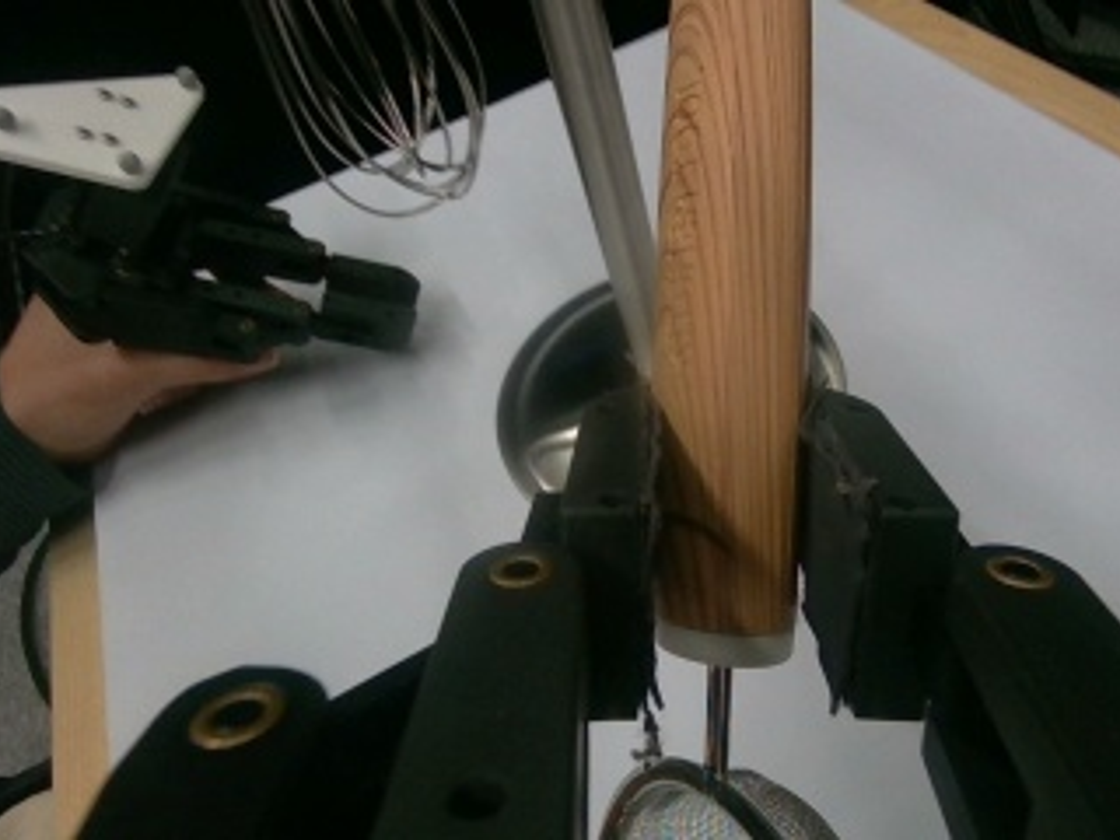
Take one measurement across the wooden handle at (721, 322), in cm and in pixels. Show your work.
Actual size ≈ 2.0 cm
Opposite edges: (654, 319), (805, 326)
Apparent size = √((805 - 654)² + (326 - 319)²) = 151 px
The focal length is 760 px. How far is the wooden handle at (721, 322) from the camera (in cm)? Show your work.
Depth = focal length × actual size / apparent size = 760 × 2.0 / 151 = 10.1 cm
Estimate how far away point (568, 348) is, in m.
0.34
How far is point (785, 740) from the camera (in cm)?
23.8
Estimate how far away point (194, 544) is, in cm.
32.0
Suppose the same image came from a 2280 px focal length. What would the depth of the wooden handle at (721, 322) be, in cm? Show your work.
Depth = focal length × actual size / apparent size = 2280 × 2.0 / 151 = 30.2 cm
